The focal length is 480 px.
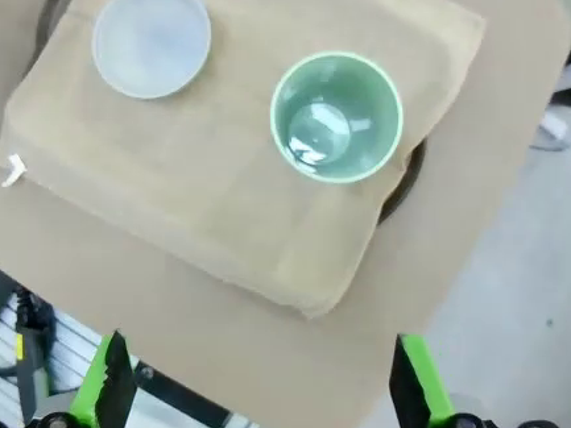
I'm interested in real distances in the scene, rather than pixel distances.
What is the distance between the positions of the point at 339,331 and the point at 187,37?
0.338m

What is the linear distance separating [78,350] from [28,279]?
204 mm

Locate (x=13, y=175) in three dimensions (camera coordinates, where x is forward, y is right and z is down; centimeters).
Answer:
(47.3, -30.1, -4.4)

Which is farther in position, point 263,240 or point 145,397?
point 145,397

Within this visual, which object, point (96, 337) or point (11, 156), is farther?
point (96, 337)

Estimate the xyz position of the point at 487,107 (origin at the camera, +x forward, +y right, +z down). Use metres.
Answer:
(0.467, 0.213, -0.112)

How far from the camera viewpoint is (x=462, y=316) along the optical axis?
138.2 cm

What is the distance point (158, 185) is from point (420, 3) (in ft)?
1.082

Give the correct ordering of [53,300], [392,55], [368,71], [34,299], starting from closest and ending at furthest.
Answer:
[368,71], [392,55], [53,300], [34,299]

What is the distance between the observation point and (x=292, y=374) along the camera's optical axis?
0.494 metres

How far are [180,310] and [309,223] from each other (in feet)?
0.538

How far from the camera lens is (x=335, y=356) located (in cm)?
49.2

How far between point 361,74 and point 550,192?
1282 mm

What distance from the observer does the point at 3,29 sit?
0.464 m

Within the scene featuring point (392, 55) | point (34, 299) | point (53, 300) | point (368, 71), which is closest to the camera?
point (368, 71)

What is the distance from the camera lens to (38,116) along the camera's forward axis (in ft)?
1.471

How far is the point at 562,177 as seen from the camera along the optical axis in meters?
1.342

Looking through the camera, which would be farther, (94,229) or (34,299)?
(34,299)

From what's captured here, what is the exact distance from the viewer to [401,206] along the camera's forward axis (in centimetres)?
47.7

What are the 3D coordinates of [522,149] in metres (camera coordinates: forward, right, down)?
(0.471, 0.256, -0.070)

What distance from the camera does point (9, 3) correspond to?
0.461m

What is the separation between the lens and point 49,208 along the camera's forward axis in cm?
48.2

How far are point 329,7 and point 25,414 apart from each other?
0.689 m
